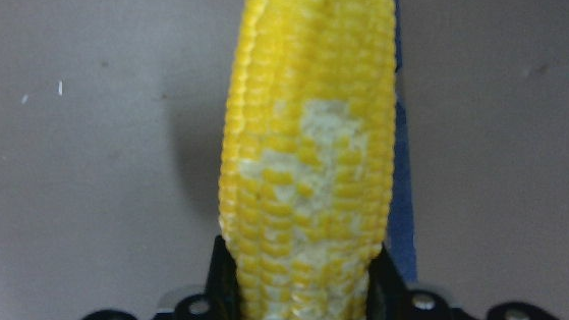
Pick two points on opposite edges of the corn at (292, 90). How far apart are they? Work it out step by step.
Real size ≈ 4.3 cm
Edges: (230, 88), (394, 94)
Apparent size = sqrt((394 - 230)^2 + (94 - 88)^2) = 164 px
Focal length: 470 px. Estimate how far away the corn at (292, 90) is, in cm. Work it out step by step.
Distance from the camera = focal length * real size / apparent size = 470 * 4.3 / 164 = 12.3 cm
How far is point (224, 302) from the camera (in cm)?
11.7
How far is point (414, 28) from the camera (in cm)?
16.8
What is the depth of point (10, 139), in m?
0.177
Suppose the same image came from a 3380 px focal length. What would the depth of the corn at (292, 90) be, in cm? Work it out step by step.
Distance from the camera = focal length * real size / apparent size = 3380 * 4.3 / 164 = 88.6 cm
